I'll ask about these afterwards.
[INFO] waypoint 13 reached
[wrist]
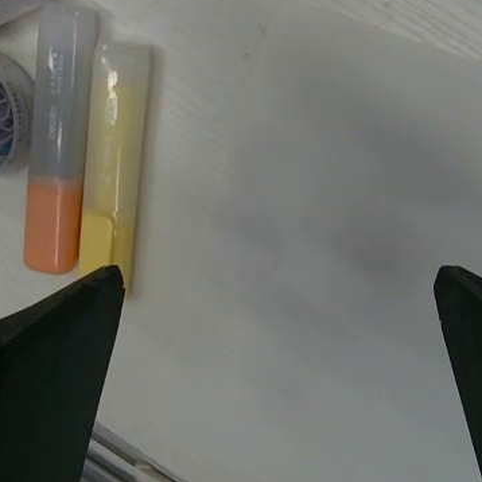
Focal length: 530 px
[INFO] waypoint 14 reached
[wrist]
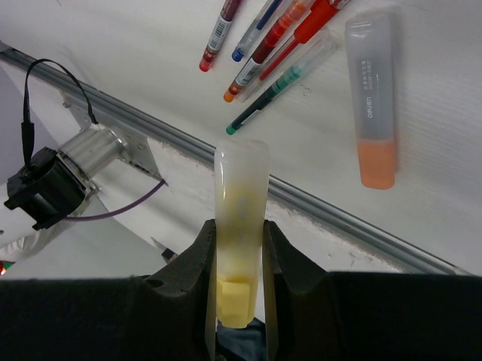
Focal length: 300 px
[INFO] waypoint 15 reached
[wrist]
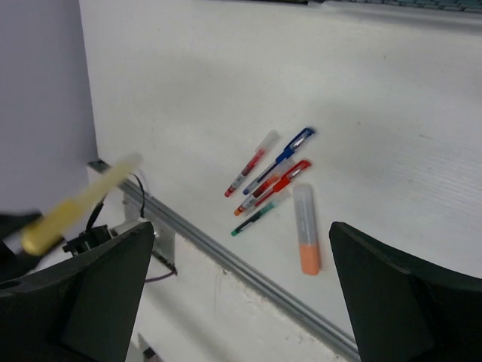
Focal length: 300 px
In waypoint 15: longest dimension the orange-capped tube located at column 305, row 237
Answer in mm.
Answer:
Around 117 mm long.
